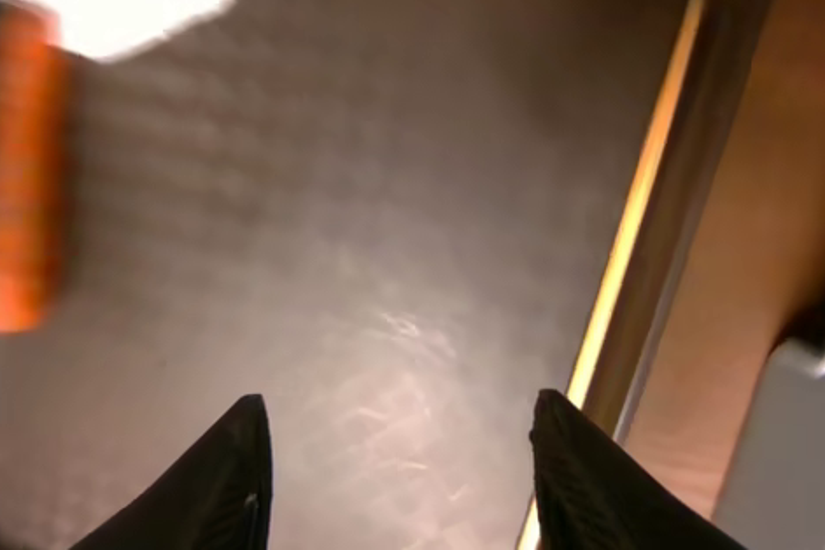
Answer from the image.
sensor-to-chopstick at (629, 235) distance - 0.205 m
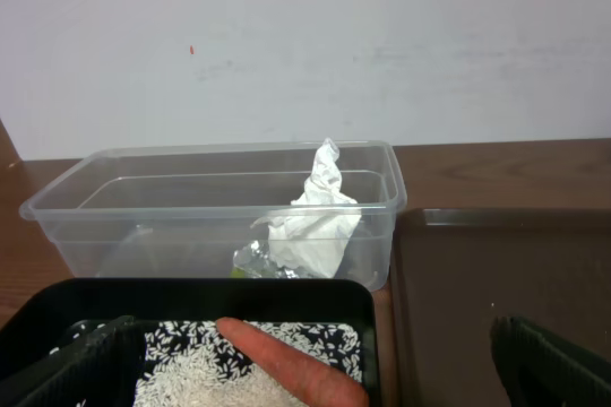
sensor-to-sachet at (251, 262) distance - 0.316 m
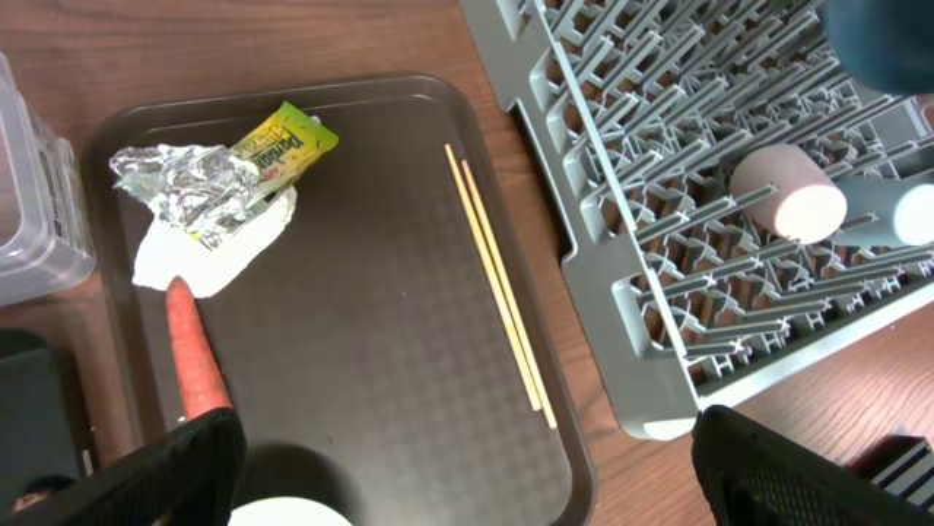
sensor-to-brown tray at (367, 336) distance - 0.368 m
